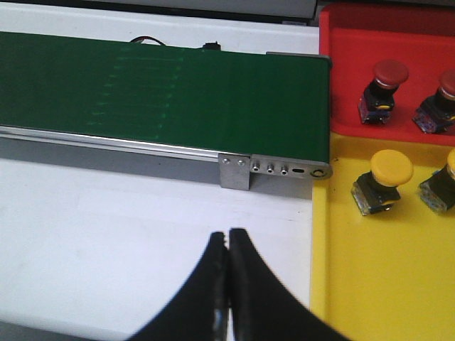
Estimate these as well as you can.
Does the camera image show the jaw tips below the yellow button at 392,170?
yes

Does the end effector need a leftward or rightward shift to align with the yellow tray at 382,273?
right

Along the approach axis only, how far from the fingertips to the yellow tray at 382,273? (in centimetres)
18.8cm

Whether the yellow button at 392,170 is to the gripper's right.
yes

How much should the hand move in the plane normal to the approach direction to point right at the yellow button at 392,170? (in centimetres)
right by 14.8cm, then down by 4.8cm

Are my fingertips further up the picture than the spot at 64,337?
yes

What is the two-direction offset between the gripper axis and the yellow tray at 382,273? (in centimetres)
right by 14.9cm, then down by 15.2cm

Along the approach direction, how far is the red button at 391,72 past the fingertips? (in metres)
0.300m

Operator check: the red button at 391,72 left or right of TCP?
right

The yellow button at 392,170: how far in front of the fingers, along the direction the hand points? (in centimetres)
20.1cm

